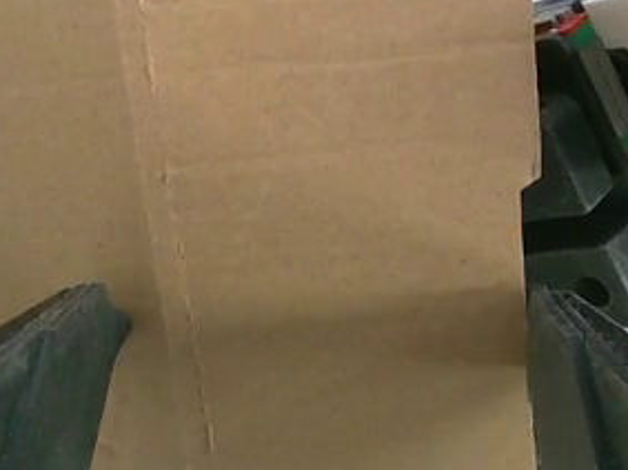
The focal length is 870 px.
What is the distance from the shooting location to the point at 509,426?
0.519 feet

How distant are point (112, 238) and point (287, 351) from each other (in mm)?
37

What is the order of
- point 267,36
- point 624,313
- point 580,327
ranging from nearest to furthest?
point 580,327
point 267,36
point 624,313

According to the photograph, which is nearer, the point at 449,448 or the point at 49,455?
the point at 49,455

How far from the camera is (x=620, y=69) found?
167 millimetres

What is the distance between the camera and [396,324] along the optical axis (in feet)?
0.51

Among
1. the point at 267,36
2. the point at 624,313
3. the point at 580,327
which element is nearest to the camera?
the point at 580,327

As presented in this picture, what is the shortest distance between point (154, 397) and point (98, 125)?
5.1 cm

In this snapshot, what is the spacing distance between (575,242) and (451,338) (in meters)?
0.04

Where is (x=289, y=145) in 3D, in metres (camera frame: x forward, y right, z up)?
(0.148, -0.004, 0.015)

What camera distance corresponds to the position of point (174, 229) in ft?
0.51

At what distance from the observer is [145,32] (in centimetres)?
14.6

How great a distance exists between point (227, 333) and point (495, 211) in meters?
0.05

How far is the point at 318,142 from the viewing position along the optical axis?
5.80 inches

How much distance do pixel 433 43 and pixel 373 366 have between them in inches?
2.29

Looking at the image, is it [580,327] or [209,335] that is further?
[209,335]

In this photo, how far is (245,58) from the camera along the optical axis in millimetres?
145

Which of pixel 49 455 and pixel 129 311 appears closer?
pixel 49 455

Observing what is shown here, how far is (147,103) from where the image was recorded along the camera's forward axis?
0.15 metres

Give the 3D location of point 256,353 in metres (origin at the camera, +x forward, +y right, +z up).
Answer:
(0.158, -0.010, -0.021)

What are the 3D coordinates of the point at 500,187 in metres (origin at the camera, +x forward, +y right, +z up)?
(0.147, 0.032, 0.008)

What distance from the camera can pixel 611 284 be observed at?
0.557 ft

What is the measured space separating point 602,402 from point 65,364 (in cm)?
7.4
